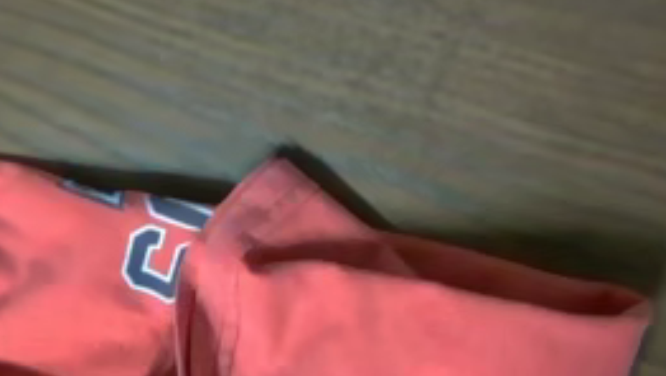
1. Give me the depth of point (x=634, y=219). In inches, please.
12.8 inches
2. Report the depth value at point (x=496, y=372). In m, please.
0.294 metres
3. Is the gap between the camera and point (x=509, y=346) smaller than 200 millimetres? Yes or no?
No
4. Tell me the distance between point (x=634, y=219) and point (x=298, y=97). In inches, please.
5.1 inches
